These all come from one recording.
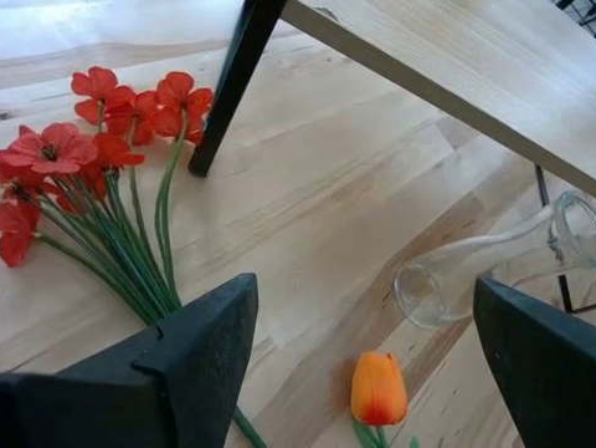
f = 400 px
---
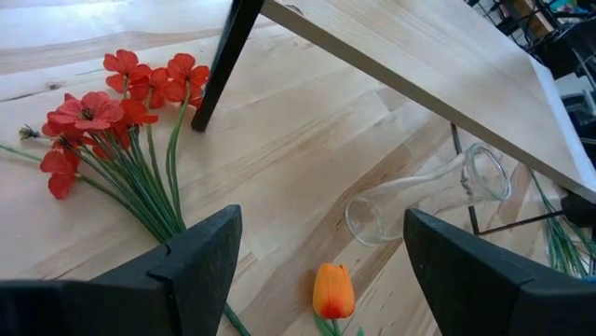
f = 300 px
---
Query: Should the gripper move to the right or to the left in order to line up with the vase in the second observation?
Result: Right
